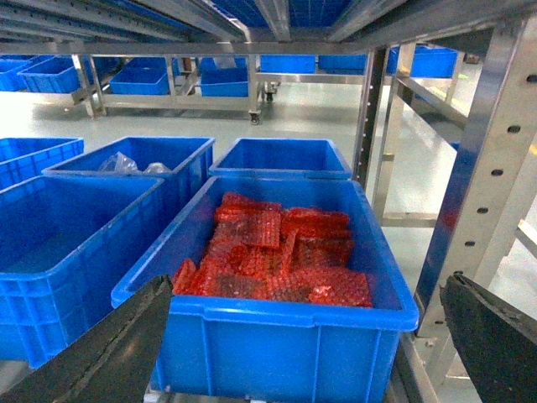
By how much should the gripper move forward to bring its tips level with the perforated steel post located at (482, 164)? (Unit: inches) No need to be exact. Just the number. 11
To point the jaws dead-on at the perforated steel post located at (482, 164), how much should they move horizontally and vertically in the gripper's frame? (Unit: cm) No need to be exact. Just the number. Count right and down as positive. [21, 7]
